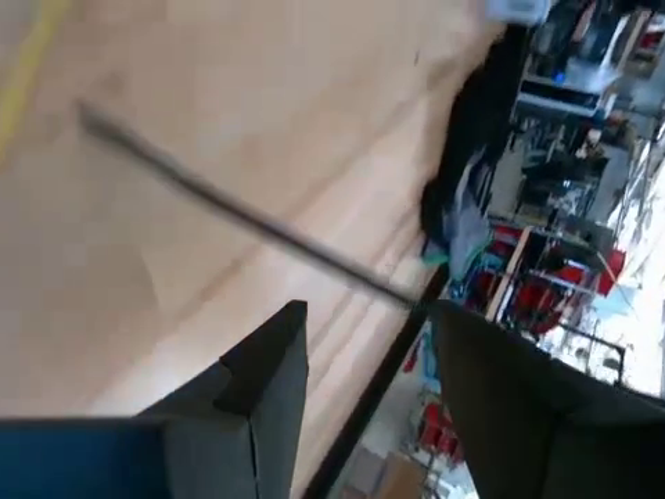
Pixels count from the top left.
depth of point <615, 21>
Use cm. Depth: 303.8 centimeters.
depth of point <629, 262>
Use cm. Depth: 378.1 centimeters.
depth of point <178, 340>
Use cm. Depth: 16.0 centimeters.
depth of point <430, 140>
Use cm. Depth: 35.6 centimeters.
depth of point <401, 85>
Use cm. Depth: 26.1 centimeters.
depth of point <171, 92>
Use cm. Depth: 11.9 centimeters.
